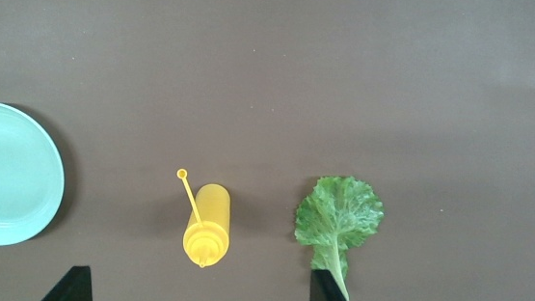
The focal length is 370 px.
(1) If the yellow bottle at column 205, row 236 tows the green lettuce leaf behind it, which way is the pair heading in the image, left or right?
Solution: Left
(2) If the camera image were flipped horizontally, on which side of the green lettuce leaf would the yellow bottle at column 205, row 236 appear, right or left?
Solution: Right
